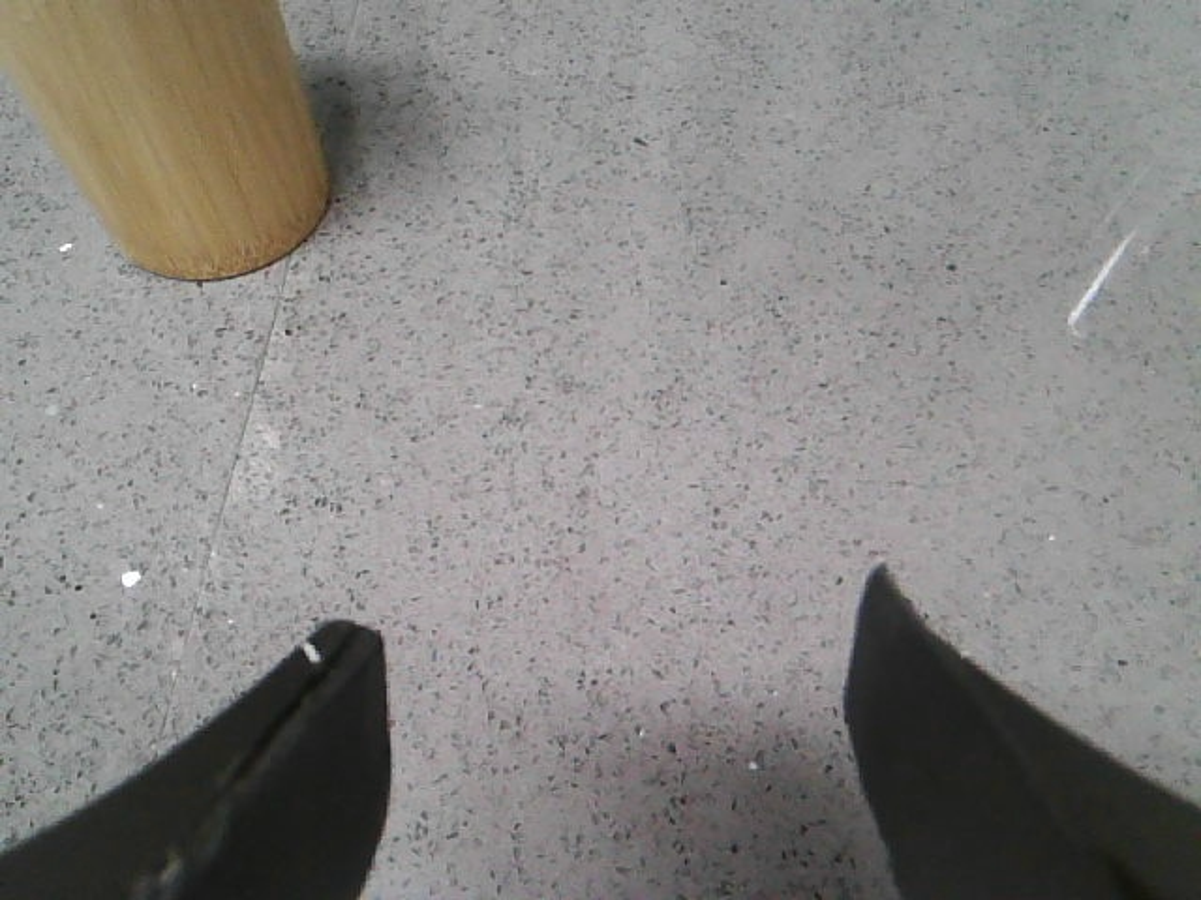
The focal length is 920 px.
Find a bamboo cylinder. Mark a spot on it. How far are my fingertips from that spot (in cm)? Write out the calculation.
Where the fingertips would meet: pixel (618, 681), depth ≈ 11.7 cm
Bamboo cylinder: pixel (169, 124), depth ≈ 26.6 cm
Forward = object depth − fingertip depth = 26.6 − 11.7 = 14.9 cm
Right of the fingertips ≈ -12.4 cm
Down from the fingertips ≈ -11.9 cm
Straight-line distance = √(forward² + right² + down²) = √(14.9² + (-12.4)² + (-11.9)²) = 22.7 cm
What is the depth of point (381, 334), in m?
0.315
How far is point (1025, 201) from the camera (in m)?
0.354
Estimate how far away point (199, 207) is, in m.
0.293
